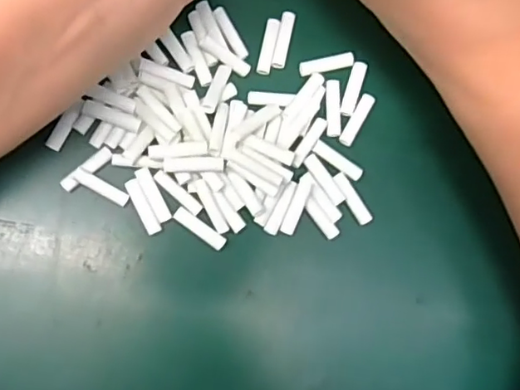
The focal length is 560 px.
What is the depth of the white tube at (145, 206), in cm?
21.5
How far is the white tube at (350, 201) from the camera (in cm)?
22.5
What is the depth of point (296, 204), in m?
0.218
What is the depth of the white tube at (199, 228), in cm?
21.8
